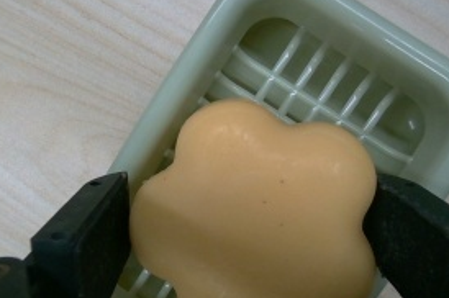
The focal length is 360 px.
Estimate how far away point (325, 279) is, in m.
0.072
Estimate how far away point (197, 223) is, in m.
0.073
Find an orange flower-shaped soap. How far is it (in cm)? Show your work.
Position in the image: (246, 218)
Endpoints: (131, 225), (361, 225)
Size in pixels = 361 - 131 = 230 px
Actual size: about 4.9 cm
Depth = focal length * actual size / size in pixels = 360 * 4.9 / 230 = 7.7 cm
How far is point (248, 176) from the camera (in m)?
0.071
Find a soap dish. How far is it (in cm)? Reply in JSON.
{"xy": [292, 48], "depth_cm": 11.7}
